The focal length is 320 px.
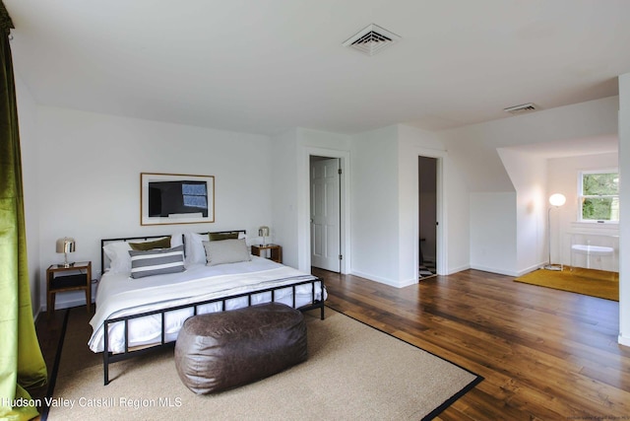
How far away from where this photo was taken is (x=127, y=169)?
4.40 meters

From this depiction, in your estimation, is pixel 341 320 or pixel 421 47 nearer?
pixel 421 47

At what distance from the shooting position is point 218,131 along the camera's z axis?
5121 mm

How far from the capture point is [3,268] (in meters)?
1.93

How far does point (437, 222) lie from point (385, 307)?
2.30 metres

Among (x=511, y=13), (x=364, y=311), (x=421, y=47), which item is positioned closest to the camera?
(x=511, y=13)

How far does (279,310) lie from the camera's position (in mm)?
2713

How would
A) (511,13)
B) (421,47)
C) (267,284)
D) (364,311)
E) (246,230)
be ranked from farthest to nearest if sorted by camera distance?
(246,230) > (364,311) > (267,284) > (421,47) > (511,13)

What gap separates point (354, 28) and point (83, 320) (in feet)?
13.2

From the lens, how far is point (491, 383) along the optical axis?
2.37 metres

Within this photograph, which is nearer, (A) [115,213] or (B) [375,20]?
(B) [375,20]

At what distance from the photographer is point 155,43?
2.36m

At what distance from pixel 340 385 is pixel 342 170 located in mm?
3887

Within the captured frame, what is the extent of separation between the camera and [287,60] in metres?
2.65

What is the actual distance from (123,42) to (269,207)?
3.59 m

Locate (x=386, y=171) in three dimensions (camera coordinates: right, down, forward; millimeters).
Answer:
(1123, -620, 5031)

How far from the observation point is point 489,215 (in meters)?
5.92

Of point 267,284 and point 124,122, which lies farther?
point 124,122

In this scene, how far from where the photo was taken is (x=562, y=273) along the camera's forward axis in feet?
18.7

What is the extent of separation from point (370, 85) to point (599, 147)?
4.53 m

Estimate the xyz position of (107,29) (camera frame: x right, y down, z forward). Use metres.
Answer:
(-1.40, -1.22, 2.16)

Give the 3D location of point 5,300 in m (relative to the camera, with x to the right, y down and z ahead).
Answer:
(-1.88, 0.54, 1.94)

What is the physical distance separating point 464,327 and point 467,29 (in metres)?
2.79
